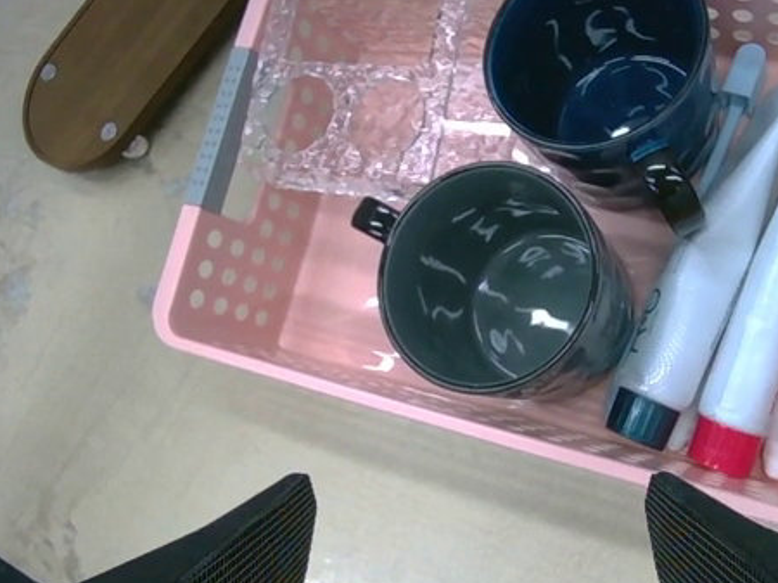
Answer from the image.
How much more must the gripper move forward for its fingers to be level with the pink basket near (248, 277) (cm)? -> 20.5 cm
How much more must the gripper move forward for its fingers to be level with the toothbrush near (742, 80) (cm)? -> 22.8 cm
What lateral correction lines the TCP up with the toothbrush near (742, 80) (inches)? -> right: 4.6 in
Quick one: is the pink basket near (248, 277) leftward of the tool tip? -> yes
